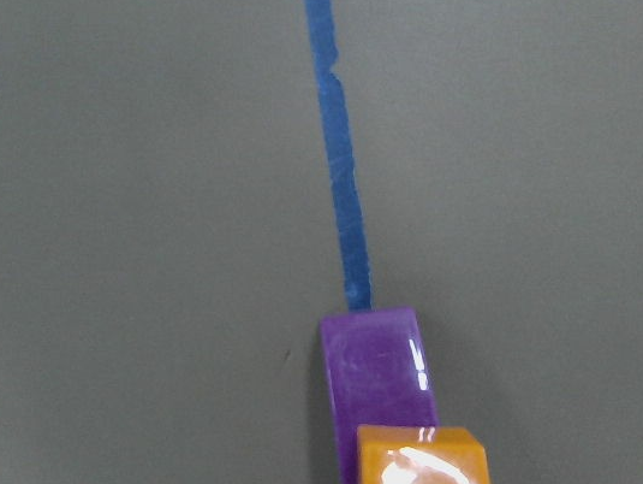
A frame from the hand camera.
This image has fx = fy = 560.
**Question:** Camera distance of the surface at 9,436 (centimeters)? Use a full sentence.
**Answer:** The range from the camera to the surface at 9,436 is 20.0cm.

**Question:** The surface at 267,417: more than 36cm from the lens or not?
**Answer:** nope

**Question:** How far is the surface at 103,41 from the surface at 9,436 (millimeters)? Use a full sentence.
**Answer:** Measured point to point, the surface at 103,41 and the surface at 9,436 are 150mm apart.

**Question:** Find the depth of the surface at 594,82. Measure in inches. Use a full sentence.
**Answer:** The depth of the surface at 594,82 is 8.1in.

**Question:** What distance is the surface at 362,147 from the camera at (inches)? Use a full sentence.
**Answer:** Measured from the camera, the surface at 362,147 is 8.1in away.

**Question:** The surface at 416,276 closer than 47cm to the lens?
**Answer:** yep

